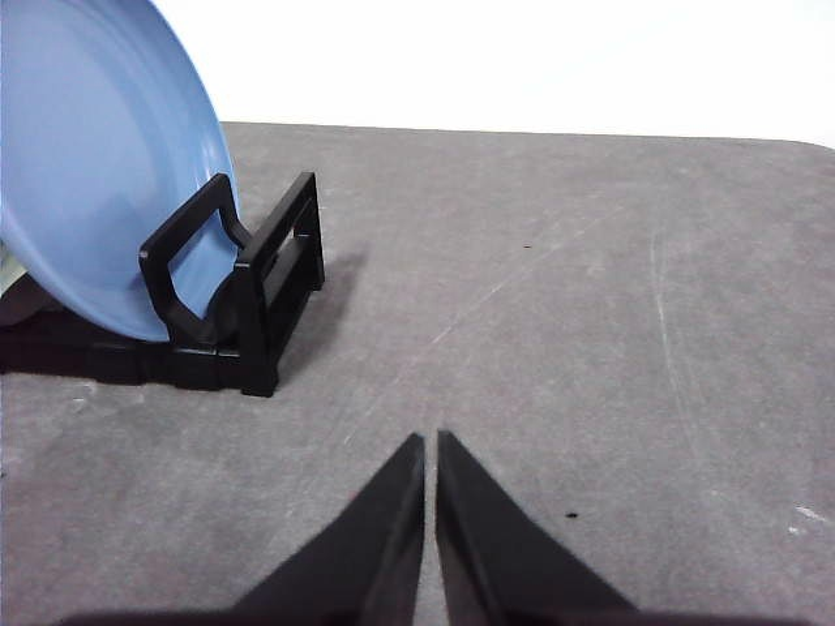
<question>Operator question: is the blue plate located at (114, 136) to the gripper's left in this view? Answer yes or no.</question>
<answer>yes</answer>
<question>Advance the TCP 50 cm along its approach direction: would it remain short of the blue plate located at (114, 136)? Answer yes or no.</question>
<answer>no</answer>
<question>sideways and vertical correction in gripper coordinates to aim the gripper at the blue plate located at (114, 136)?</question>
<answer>left by 17.1 cm and up by 4.5 cm</answer>
